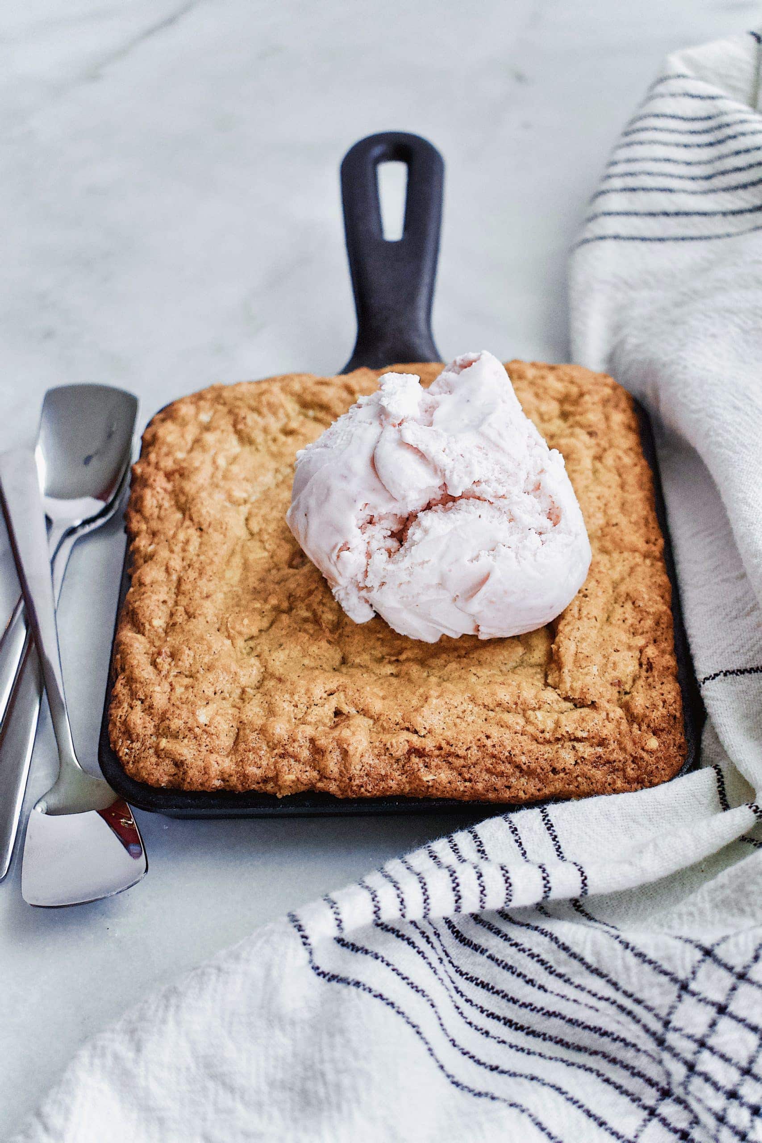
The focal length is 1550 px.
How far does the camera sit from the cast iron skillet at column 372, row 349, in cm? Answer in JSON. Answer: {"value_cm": 40.7}
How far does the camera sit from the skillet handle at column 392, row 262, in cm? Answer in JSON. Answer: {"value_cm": 41.3}
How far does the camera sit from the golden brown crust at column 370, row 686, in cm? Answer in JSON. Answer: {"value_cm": 33.2}
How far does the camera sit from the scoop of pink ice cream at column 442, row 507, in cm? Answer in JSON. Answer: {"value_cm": 33.6}
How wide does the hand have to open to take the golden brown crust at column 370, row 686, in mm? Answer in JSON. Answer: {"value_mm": 119}
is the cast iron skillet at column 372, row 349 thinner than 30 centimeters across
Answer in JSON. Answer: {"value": true}
